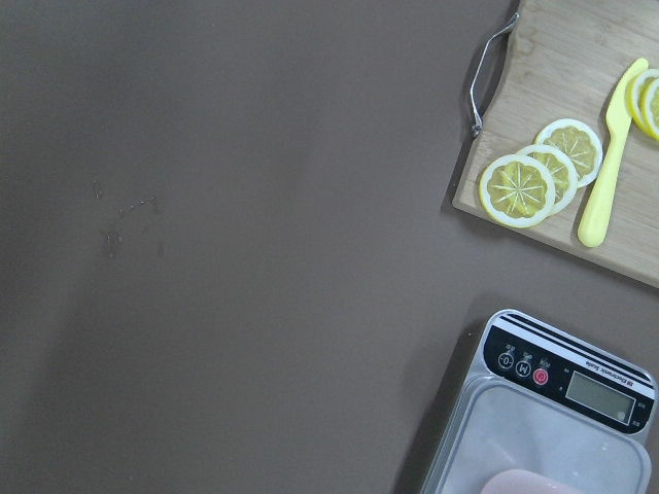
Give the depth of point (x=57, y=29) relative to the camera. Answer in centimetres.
38.2cm
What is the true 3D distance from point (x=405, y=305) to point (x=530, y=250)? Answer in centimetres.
11.5cm
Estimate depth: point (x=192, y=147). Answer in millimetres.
380mm
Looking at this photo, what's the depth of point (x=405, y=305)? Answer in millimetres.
379mm
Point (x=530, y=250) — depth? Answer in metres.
0.394m
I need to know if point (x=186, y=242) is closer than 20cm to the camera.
no
